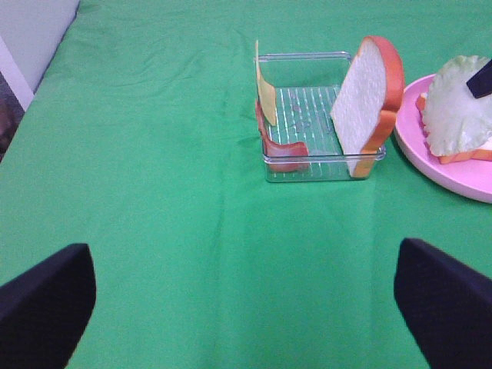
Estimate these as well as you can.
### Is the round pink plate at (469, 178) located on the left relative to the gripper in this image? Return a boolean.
False

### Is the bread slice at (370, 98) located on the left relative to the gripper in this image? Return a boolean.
False

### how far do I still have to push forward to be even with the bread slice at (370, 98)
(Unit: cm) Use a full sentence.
Depth-wise, along the approach, the bread slice at (370, 98) lies in front of the fingers by 29.3 cm.

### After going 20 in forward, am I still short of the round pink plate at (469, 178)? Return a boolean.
False

